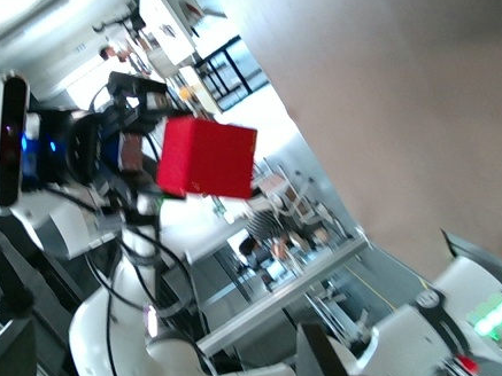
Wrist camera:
Figure out whether the red block at (206, 155) lies left or right of the hand. -> To line up with the red block at (206, 155), the gripper must shift right.
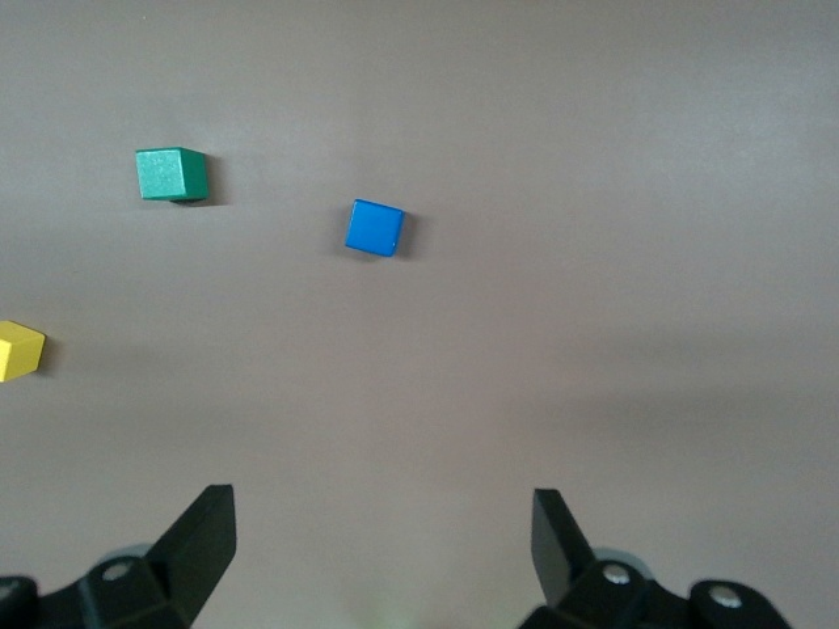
Figure out whether the small blue cube at (374, 228) lies left or right of the hand. -> To line up with the small blue cube at (374, 228), the gripper must shift left.
